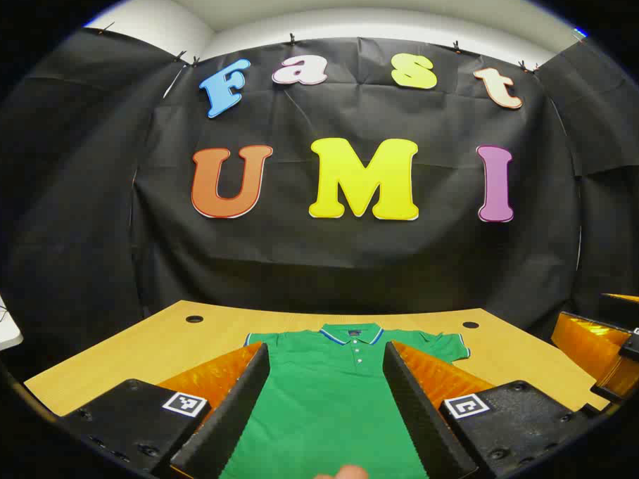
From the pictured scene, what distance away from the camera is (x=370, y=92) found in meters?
0.684

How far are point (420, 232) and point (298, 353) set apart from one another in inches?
20.60

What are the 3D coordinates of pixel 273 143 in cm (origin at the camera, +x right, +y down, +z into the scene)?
(-16.8, -39.5, 73.6)

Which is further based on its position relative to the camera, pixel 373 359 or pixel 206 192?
pixel 206 192

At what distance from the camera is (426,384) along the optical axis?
8.3 cm

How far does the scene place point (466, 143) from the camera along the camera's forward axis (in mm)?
633

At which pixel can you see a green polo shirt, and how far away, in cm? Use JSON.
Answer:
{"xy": [329, 399], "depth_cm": 28.4}

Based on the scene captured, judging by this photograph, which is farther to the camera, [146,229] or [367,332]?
[146,229]

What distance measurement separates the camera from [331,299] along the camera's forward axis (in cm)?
70.6

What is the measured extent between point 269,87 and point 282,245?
76.1cm

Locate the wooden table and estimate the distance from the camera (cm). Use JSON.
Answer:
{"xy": [160, 342], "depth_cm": 39.4}

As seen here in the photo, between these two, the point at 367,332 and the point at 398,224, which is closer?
the point at 367,332

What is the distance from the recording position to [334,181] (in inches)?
27.19

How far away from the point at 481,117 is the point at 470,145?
208 millimetres

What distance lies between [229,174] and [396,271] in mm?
689

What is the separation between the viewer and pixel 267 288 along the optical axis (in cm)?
72.4

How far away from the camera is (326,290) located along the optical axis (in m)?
0.704

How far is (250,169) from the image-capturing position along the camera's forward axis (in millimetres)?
737

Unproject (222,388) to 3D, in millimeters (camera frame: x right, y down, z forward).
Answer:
(-49, 83, 80)
